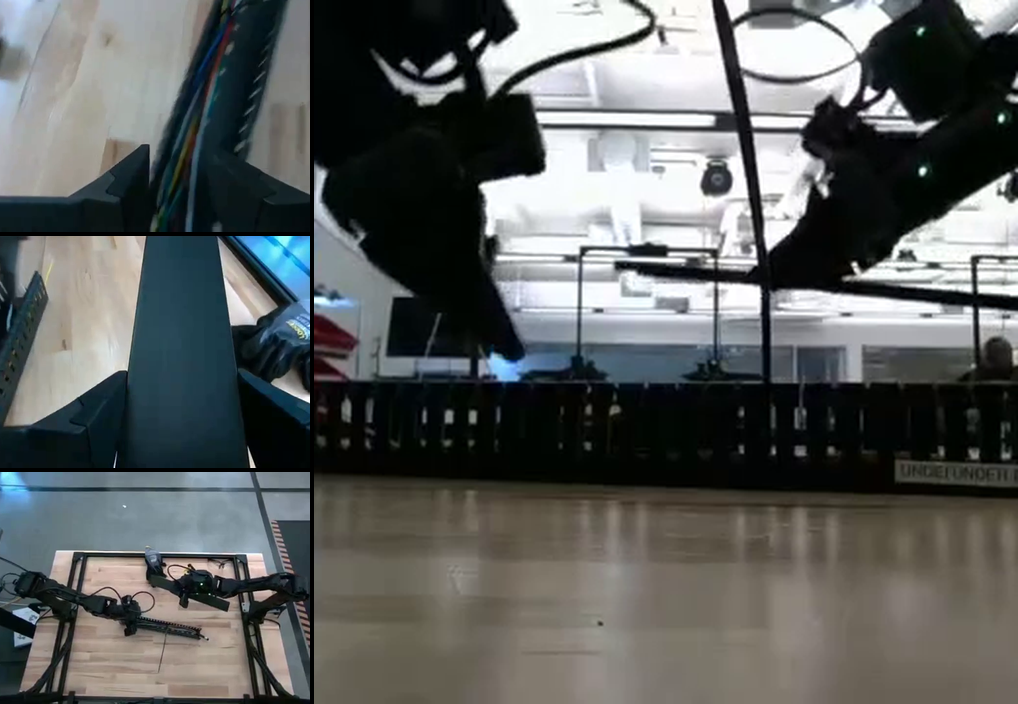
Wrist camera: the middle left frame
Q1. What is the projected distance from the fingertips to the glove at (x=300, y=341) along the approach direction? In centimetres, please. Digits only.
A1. 16.2

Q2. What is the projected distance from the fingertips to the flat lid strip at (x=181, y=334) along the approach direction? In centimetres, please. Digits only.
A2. 0.5

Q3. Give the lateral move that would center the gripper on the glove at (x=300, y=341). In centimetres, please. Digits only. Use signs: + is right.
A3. 16.0

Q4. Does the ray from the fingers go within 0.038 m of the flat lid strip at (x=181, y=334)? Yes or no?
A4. Yes

